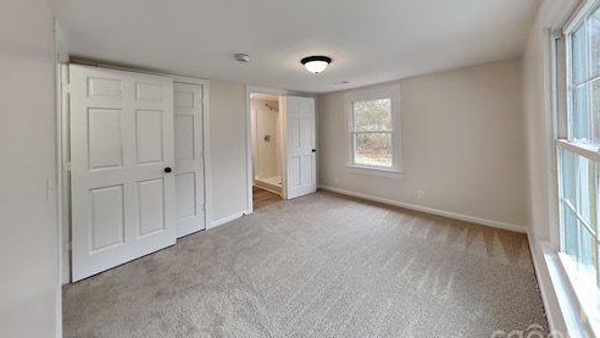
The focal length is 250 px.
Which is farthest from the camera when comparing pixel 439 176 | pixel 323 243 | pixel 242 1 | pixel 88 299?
pixel 439 176

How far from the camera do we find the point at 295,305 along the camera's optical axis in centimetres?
190

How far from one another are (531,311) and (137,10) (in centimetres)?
318

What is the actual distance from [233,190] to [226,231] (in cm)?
66

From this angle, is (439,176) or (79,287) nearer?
(79,287)

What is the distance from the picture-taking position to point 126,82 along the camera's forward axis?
2.63 meters

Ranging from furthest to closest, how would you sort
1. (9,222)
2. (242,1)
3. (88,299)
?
1. (88,299)
2. (242,1)
3. (9,222)

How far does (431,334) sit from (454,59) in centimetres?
263

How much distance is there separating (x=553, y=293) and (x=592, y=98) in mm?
1103

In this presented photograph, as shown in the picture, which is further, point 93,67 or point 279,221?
point 279,221

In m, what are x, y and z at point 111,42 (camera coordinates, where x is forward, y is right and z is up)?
(2.13, -1.53, 1.05)

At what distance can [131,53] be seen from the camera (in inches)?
94.7

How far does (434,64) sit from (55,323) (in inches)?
151

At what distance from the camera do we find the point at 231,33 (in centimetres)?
193

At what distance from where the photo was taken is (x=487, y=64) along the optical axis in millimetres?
2801

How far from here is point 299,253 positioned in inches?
105

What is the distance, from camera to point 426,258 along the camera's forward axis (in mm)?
2415

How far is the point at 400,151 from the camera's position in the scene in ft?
12.7

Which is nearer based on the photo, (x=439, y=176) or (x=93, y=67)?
(x=93, y=67)

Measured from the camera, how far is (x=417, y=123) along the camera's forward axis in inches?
141

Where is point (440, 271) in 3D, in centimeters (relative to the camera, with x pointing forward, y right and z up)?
(218, 124, -88)

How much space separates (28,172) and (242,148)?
2.81 m

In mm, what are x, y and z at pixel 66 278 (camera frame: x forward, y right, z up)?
(2417, -1993, -931)
